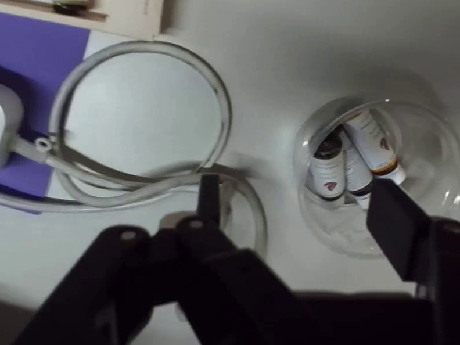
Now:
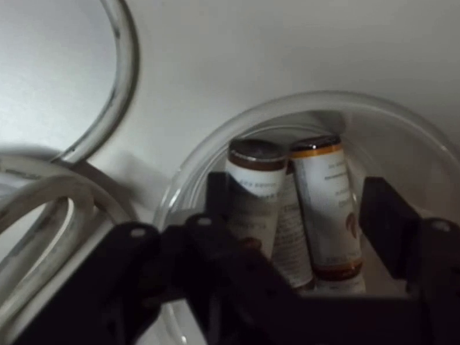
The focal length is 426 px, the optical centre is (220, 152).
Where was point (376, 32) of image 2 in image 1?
[367, 43]
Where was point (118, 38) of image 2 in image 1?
[216, 92]
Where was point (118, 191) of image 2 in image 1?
[237, 174]
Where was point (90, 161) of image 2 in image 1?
[217, 162]
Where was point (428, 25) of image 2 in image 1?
[398, 29]
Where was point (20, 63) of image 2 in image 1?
[163, 120]
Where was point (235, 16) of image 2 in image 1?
[280, 58]
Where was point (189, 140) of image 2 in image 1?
[269, 136]
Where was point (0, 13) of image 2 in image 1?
[144, 95]
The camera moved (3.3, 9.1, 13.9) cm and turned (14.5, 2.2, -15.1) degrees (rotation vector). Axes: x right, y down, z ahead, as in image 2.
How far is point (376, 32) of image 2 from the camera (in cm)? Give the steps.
In image 1: (367, 43)
Lens distortion: small
With the camera's turn undone = (367, 43) rotated by (-14.5, -2.2, 15.1) degrees = (355, 191)
Parallax in y = 191 - 32 = 159 px
Pixels from centre = 191 - 152 = 39 px
Depth = (focal length · move down - pixels from centre · move ahead) / parallax = (426 · 9.1 - 39 · 13.9) / 159 = (3876.6 - 542.1) / 159 = 3334.5 / 159 = 21.0 cm
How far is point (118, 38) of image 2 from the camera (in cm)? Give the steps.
In image 1: (216, 92)
Lens distortion: small
With the camera's turn undone = (216, 92) rotated by (-14.5, -2.2, 15.1) degrees = (201, 198)
Parallax in y = 198 - 38 = 160 px
Pixels from centre = 198 - 152 = 46 px
Depth = (focal length · move down - pixels from centre · move ahead) / parallax = (426 · 9.1 - 46 · 13.9) / 160 = (3876.6 - 639.4) / 160 = 3237.2 / 160 = 20.2 cm
